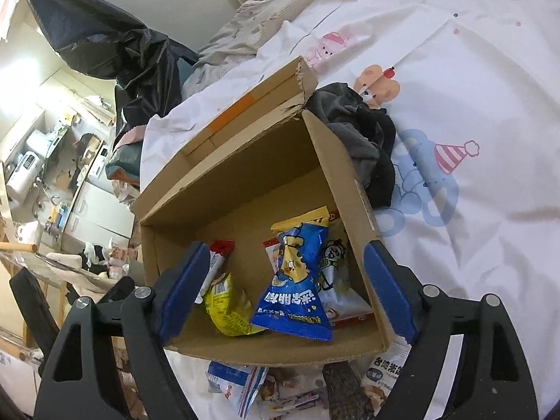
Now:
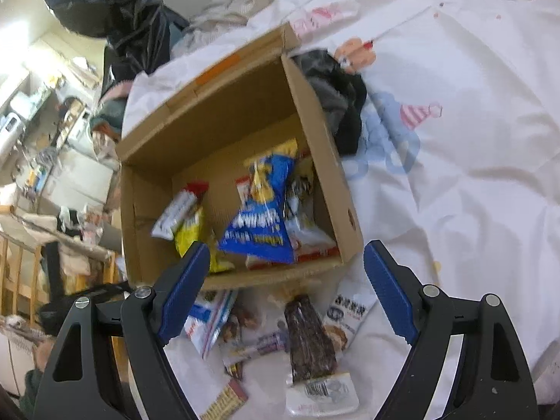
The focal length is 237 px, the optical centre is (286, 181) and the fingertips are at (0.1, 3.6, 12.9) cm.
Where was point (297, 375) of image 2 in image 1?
out of view
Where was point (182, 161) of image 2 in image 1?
[205, 216]
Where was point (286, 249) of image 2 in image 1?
[324, 327]
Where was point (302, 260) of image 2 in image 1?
[340, 327]
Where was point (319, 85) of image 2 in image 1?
[344, 130]
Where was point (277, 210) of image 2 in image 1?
[312, 287]
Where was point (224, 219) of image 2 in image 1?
[254, 280]
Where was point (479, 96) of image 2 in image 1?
[515, 127]
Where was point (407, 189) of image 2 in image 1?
[447, 242]
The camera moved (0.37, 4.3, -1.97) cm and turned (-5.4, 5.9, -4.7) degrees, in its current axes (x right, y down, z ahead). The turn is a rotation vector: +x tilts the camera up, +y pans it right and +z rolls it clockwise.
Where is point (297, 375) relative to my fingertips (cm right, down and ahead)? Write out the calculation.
In image 1: out of view, so can't triangulate
Estimated depth ≈ 16.6 cm
Right of the camera ≈ 1.0 cm
Down from the camera ≈ 18.1 cm
From the fingertips = (right, down, depth) - fingertips = (1.0, 18.1, 16.6) - (0.1, 3.6, 12.9) = (0.9, 14.5, 3.7) cm
Would closing now pinch that exact spot? no
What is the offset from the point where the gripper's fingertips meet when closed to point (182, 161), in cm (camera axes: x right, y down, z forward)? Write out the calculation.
In image 1: (205, 216)
Lens distortion: too large to triangulate
Estimated depth ≈ 33.3 cm
Right of the camera ≈ -15.8 cm
Down from the camera ≈ -3.0 cm
From the fingertips = (right, down, depth) - fingertips = (-15.8, -3.0, 33.3) - (0.1, 3.6, 12.9) = (-15.9, -6.6, 20.4) cm
Would closing now pinch that exact spot? no
